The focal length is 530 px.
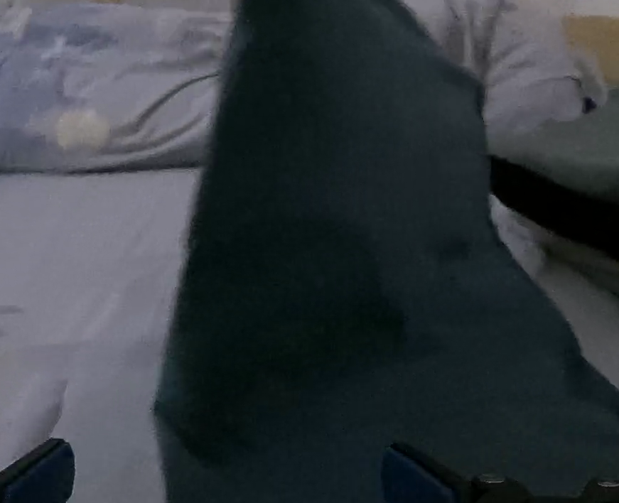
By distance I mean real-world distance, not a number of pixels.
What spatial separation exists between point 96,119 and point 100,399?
0.56 m

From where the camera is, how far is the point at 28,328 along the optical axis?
298mm

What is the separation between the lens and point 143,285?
1.193ft

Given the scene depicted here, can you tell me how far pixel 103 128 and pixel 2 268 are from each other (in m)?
0.36

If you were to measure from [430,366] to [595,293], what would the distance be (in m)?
0.26

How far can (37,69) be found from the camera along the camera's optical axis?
2.338ft

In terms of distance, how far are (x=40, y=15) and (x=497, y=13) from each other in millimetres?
850

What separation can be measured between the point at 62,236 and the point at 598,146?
518 millimetres

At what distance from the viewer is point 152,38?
2.910 ft

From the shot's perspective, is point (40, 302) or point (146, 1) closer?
point (40, 302)

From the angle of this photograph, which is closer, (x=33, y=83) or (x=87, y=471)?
(x=87, y=471)

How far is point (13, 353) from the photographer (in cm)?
26.9

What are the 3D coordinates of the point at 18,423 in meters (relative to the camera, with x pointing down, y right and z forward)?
(0.079, -0.136, 0.213)

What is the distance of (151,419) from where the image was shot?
0.23 metres

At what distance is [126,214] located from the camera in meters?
0.52

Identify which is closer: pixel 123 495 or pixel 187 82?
pixel 123 495

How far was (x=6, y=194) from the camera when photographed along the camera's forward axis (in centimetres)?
61.2

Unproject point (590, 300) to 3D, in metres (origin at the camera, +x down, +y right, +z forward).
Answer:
(0.034, 0.243, 0.411)

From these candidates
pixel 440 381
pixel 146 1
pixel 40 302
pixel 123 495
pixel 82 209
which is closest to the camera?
pixel 123 495

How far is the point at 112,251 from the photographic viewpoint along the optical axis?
0.43 m

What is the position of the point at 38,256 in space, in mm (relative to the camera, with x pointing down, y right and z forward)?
(0, -229, 411)

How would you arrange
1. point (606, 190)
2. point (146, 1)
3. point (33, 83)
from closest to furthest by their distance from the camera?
point (606, 190), point (33, 83), point (146, 1)

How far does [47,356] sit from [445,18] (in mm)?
835
